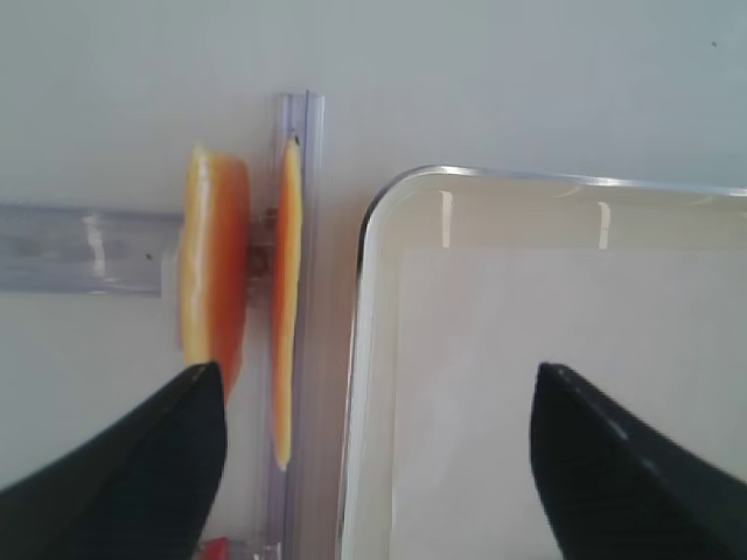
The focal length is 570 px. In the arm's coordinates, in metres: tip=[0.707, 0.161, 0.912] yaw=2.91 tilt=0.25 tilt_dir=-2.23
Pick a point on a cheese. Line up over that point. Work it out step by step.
Cheese: at (215, 273)
Spot straight below the gripper: (344, 278)
Error right in the image ~ -0.038 m
Error up in the image ~ 0.019 m
Image right, in the arm's axes = (cos(yaw), sin(yaw)) = (cos(2.91), sin(2.91)) = (-0.973, 0.230)
Image up, in the arm's axes = (-sin(yaw), cos(yaw)) = (-0.230, -0.973)
Move = error right * image right + error up * image up = -0.038 * (-0.973, 0.230) + 0.019 * (-0.230, -0.973) = (0.033, -0.027) m
New position = tip + move = (0.707, 0.161) + (0.033, -0.027) = (0.740, 0.134) m
Distance to move = sqrt(0.033**2 + (-0.027)**2) = 0.043 m
Lined up to begin with (within 0.02 m)? 0.043 >= 0.02, so no
